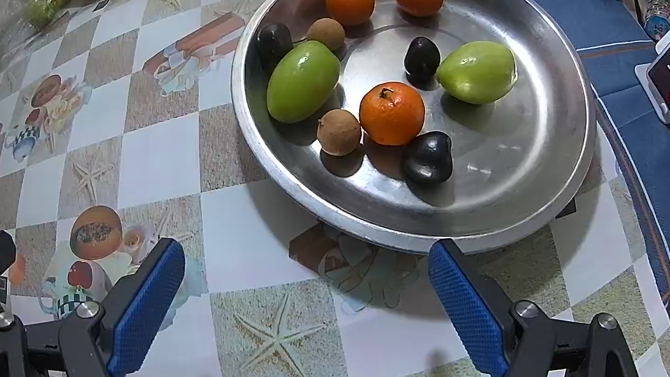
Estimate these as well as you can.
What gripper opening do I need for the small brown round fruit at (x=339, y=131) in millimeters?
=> around 24 mm
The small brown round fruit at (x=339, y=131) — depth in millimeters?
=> around 174 mm
